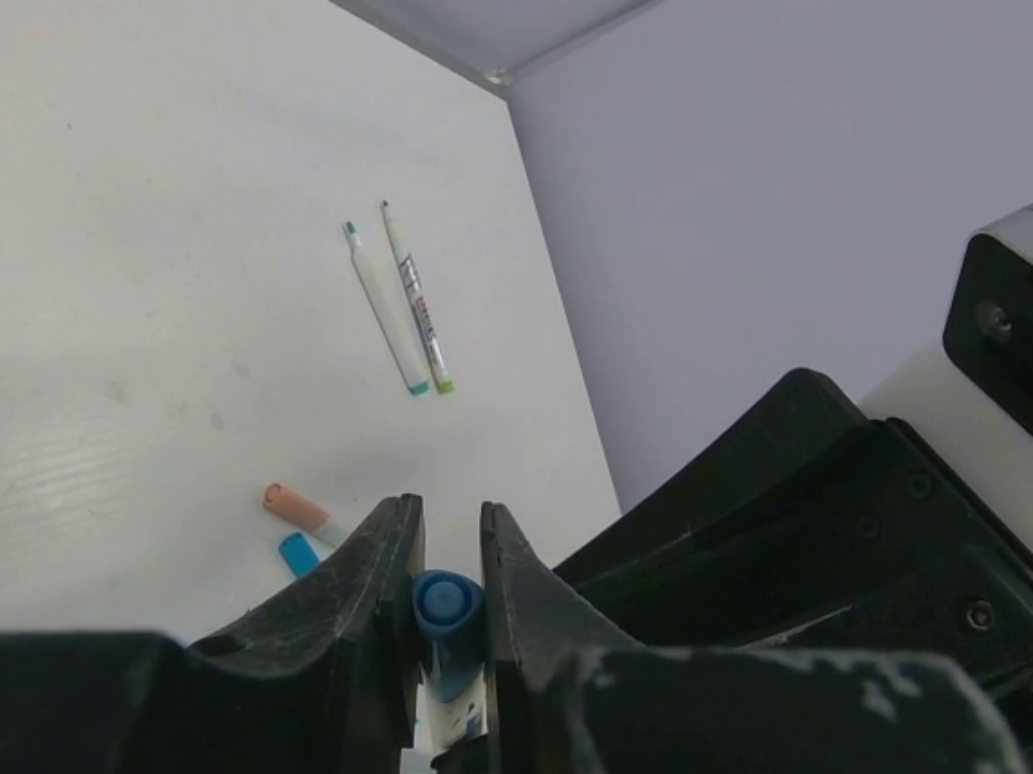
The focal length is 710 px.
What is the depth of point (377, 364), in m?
0.42
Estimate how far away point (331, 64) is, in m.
0.45
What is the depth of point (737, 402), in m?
0.70
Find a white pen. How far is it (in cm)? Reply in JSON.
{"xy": [397, 331], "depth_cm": 44.4}
